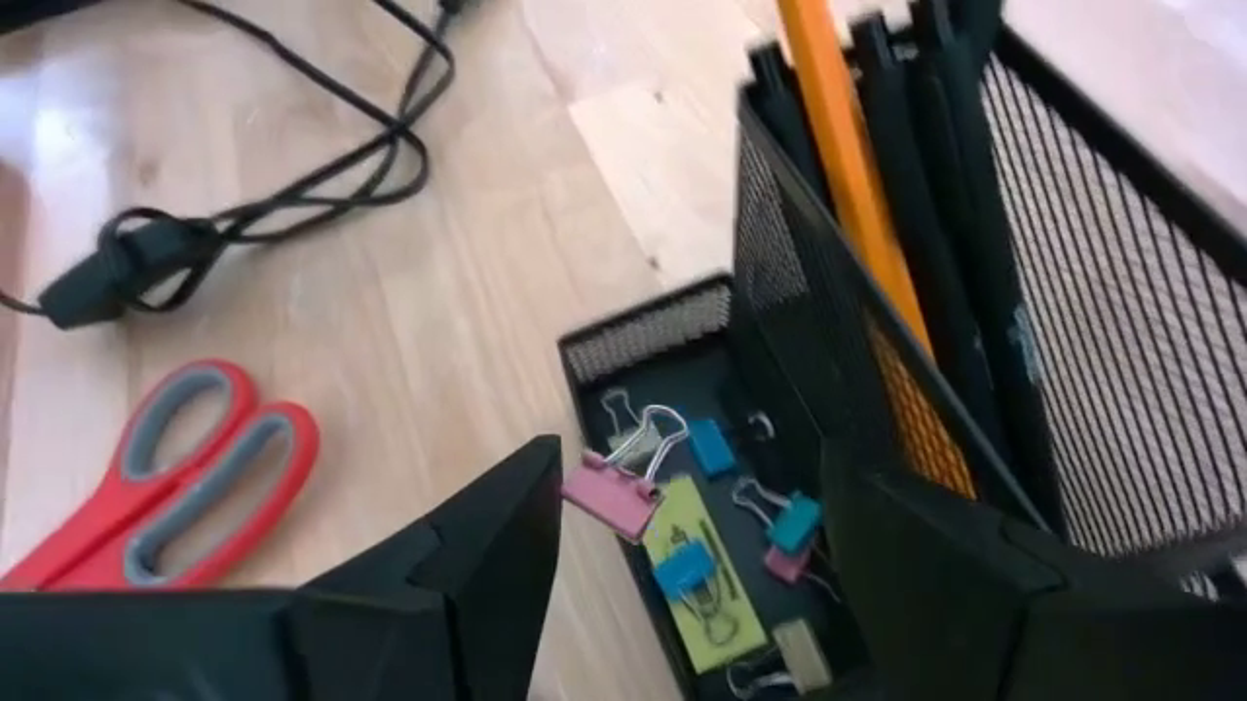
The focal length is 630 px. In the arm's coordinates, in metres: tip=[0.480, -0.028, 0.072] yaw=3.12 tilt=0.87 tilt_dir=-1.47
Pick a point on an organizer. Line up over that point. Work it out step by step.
Organizer: pixel (782, 339)
Going straight down, the gripper lands at: (703, 549)
Offset right in the image ~ 0.022 m
Offset up in the image ~ 0.039 m
Image right, in the arm's axes = (cos(yaw), sin(yaw)) = (cos(3.12), sin(3.12)) = (-1.000, 0.022)
Image up, in the arm's axes = (-sin(yaw), cos(yaw)) = (-0.022, -1.000)
Move = offset right * image right + offset up * image up = 0.022 * (-1.000, 0.022) + 0.039 * (-0.022, -1.000) = (-0.023, -0.039) m
New position = tip + move = (0.480, -0.028) + (-0.023, -0.039) = (0.457, -0.067) m
Distance to move = sqrt((-0.023)**2 + (-0.039)**2) = 0.045 m
Already lined up (within 0.02 m)? 0.045 >= 0.02, so no
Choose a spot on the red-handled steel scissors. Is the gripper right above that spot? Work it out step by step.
Red-handled steel scissors: pixel (145, 505)
Going straight down, the gripper lands at: (703, 549)
Offset right in the image ~ -0.172 m
Offset up in the image ~ 0.015 m
Image right, in the arm's axes = (cos(yaw), sin(yaw)) = (cos(3.12), sin(3.12)) = (-1.000, 0.022)
Image up, in the arm's axes = (-sin(yaw), cos(yaw)) = (-0.022, -1.000)
Move = offset right * image right + offset up * image up = -0.172 * (-1.000, 0.022) + 0.015 * (-0.022, -1.000) = (0.172, -0.019) m
New position = tip + move = (0.480, -0.028) + (0.172, -0.019) = (0.652, -0.047) m
Distance to move = sqrt(0.172**2 + (-0.019)**2) = 0.173 m
Lined up (within 0.02 m)? 0.173 >= 0.02, so no
